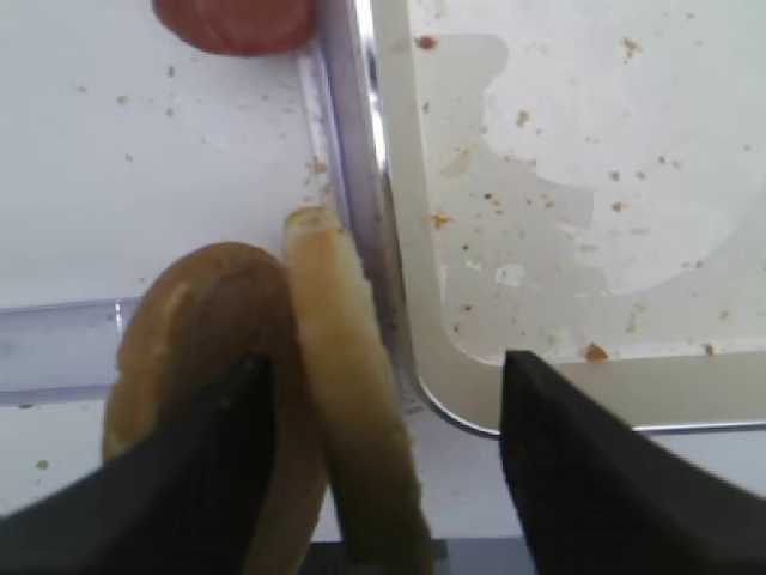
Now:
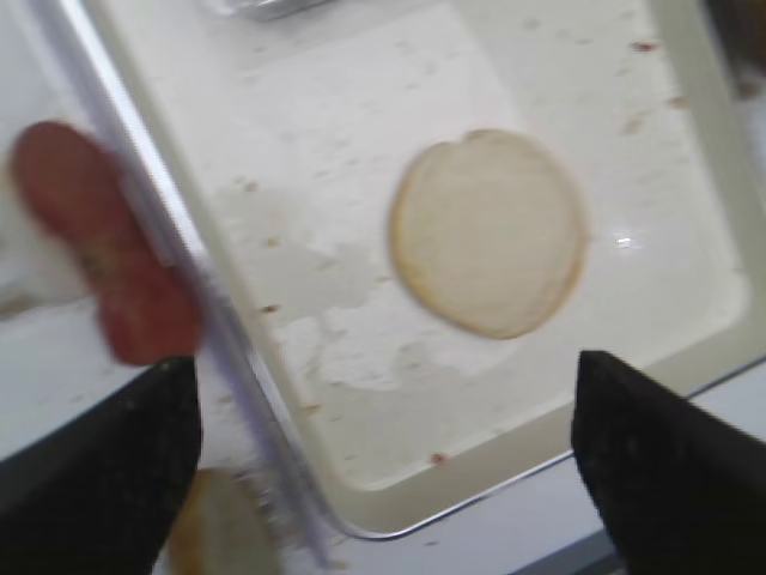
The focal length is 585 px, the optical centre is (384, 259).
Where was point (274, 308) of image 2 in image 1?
[426, 43]
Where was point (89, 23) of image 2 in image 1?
out of view
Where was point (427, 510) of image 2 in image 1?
hidden
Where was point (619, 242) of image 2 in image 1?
out of view
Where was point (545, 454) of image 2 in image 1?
out of view
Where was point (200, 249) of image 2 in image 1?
out of view
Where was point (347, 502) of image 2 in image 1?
[444, 365]
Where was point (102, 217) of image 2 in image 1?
out of view
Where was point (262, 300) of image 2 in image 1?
[412, 23]
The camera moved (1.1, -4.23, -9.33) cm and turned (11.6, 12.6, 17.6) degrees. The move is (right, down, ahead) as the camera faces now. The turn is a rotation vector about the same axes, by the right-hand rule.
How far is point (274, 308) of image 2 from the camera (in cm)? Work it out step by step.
In image 1: (426, 43)
Lens distortion: small
With the camera's turn undone = (426, 43) rotated by (-11.6, -12.6, -17.6) degrees = (252, 183)
Shift in y = 183 - 308 = -125 px
Pixels from centre = 183 - 259 = -76 px
Depth = (focal length × move down - pixels from centre × move ahead) / shift = (585 × (-4.23) - (-76) × (-9.33)) / (-125) = (-2474.55 - 709.08) / (-125) = -3183.63 / (-125) = 25.5 cm
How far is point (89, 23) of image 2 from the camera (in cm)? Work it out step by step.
In image 1: out of view, so can't triangulate
Depth by eye ≈ 23.3 cm
